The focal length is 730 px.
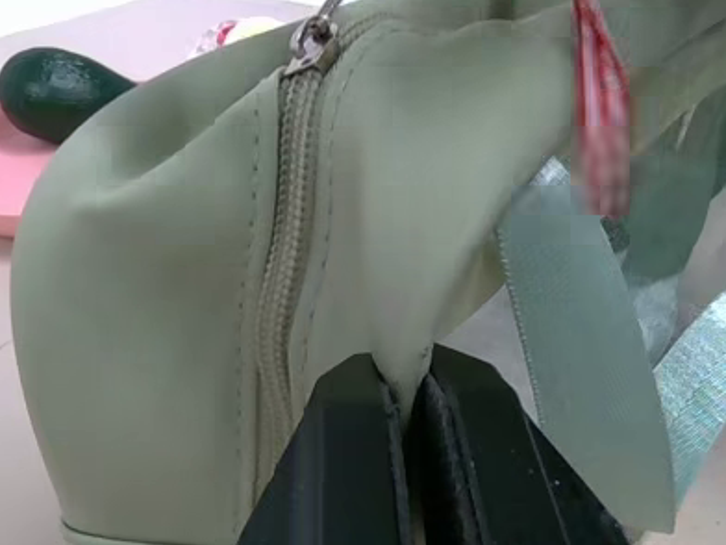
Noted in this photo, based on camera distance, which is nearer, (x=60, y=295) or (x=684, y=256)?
(x=60, y=295)

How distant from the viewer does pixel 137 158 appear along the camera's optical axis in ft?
0.406

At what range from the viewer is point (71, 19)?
752mm

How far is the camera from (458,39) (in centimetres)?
10.6

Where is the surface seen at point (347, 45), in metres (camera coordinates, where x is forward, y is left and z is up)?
(0.107, 0.002, 0.032)

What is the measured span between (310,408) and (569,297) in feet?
0.172

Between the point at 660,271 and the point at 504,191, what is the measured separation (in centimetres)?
12.2

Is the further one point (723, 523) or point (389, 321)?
point (723, 523)

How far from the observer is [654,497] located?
0.460 ft

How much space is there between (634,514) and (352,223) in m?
0.085

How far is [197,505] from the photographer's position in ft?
0.417

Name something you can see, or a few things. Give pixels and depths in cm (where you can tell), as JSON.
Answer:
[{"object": "red cord", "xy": [593, 65]}, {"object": "dark avocado toy", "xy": [58, 86], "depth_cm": 43.3}, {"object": "zipper slider", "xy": [312, 43], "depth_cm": 10.9}]

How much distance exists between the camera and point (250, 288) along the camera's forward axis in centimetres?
11.3

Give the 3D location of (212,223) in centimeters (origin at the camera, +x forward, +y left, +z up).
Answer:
(11.1, 2.3, 0.7)

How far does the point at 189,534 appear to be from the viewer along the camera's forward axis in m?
0.130

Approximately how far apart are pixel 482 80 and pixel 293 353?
0.156 feet

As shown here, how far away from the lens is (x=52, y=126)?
435mm

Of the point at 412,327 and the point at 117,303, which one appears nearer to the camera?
the point at 412,327
